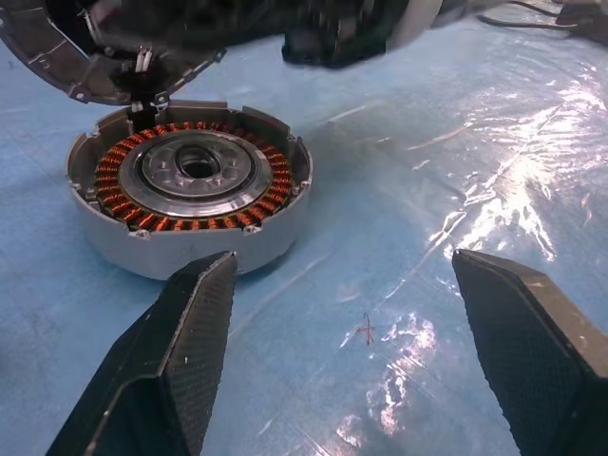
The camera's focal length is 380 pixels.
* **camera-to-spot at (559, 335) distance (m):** 0.062
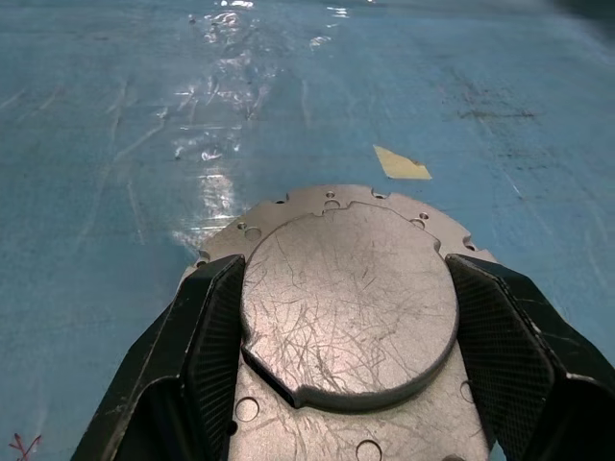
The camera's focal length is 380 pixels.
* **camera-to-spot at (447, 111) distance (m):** 0.250
